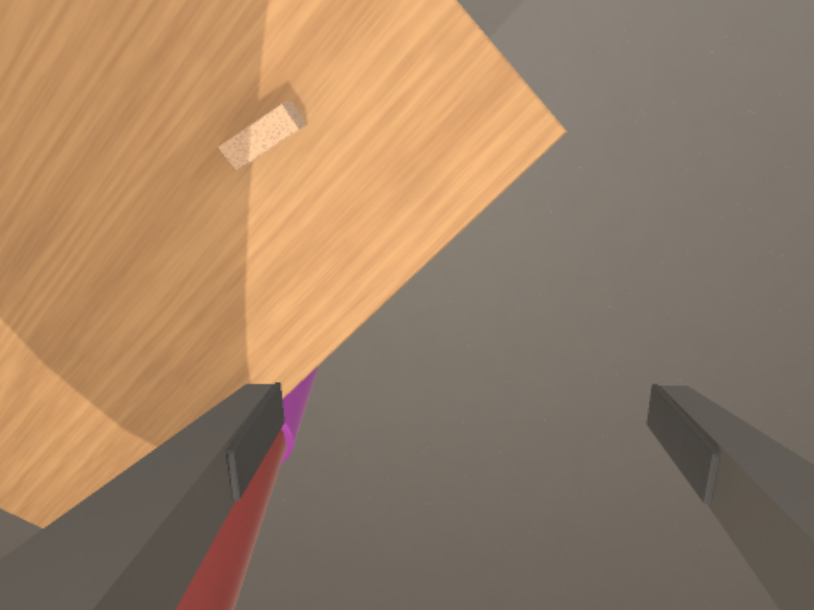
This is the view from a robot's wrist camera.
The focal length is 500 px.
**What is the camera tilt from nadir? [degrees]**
28 degrees.

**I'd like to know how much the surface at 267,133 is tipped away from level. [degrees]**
0 degrees.

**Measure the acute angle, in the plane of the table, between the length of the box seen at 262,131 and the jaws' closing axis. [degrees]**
30 degrees.

